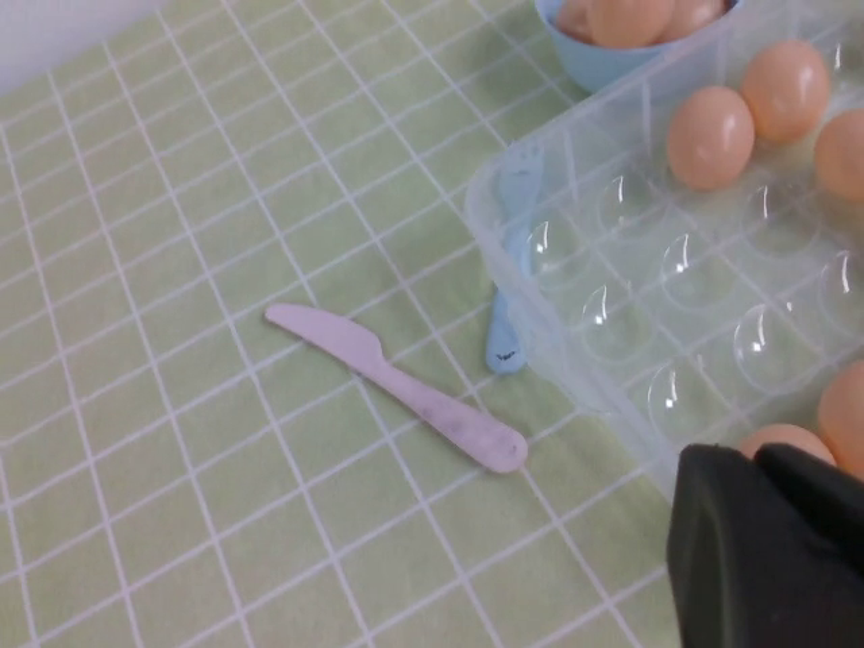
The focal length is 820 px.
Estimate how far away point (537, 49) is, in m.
0.533
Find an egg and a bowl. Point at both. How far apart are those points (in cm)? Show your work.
Egg: pixel (709, 138), depth ≈ 40.9 cm
Bowl: pixel (591, 66), depth ≈ 46.9 cm
Offset across the image ≈ 7.2 cm
Depth offset = 46.9 - 40.9 = 6.0 cm
Total distance = √(offset across the image² + depth offset²) = √(7.2² + 6.0²) = 9.4 cm
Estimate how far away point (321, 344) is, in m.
0.446
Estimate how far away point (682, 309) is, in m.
0.405
